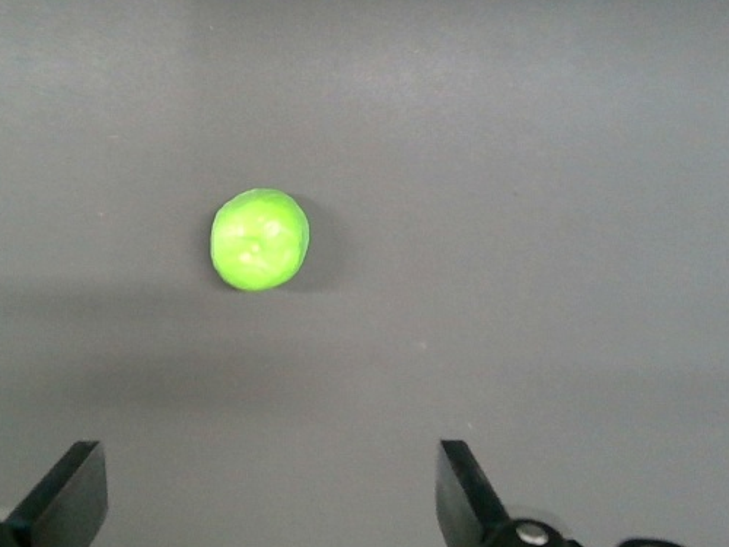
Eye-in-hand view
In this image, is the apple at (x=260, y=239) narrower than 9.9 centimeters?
Yes

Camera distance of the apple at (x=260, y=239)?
390 millimeters

